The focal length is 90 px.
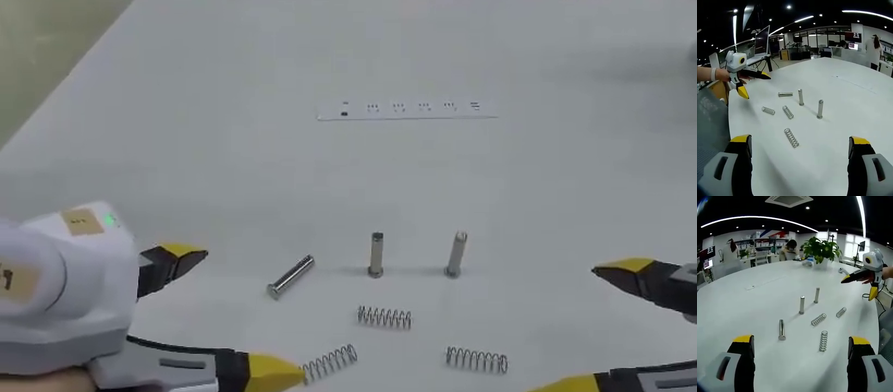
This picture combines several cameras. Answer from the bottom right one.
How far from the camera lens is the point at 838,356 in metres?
0.129

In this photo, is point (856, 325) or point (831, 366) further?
point (856, 325)

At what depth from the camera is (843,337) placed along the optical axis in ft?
0.560

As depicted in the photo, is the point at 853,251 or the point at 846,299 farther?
the point at 853,251

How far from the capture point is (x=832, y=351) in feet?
0.472

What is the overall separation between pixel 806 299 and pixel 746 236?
5.903 meters

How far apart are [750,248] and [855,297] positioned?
4.680 metres

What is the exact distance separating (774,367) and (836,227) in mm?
6000

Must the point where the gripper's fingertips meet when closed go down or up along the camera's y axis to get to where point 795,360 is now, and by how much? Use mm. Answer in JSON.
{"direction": "down", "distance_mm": 67}

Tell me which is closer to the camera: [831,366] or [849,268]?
[831,366]

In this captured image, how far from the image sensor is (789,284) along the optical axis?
450 mm

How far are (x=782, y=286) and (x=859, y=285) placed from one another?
1.793 ft

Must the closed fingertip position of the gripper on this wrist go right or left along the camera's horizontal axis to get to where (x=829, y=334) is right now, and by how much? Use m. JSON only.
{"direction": "right", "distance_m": 0.072}

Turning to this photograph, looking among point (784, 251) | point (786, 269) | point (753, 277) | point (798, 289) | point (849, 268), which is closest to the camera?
point (798, 289)

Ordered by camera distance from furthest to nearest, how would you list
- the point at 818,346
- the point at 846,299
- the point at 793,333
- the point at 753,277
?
the point at 753,277 > the point at 846,299 > the point at 793,333 > the point at 818,346

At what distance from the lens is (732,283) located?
1.605 feet

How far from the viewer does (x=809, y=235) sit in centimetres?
536.4

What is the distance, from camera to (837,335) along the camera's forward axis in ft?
0.595

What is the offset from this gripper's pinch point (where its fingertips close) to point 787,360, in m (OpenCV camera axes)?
(-0.032, 0.067, 0.020)

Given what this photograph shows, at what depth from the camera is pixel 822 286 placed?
435 mm

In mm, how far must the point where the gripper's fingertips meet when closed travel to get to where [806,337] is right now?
82

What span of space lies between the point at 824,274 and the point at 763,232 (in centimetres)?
593.3

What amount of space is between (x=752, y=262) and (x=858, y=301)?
311.5cm

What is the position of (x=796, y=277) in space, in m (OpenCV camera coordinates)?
(0.006, -0.104, 0.549)

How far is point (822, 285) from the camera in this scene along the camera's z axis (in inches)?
17.95

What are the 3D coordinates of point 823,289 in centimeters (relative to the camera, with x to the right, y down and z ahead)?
(13.8, -2.2, 40.5)

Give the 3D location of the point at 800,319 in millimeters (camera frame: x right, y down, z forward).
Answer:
(16, 73, 235)
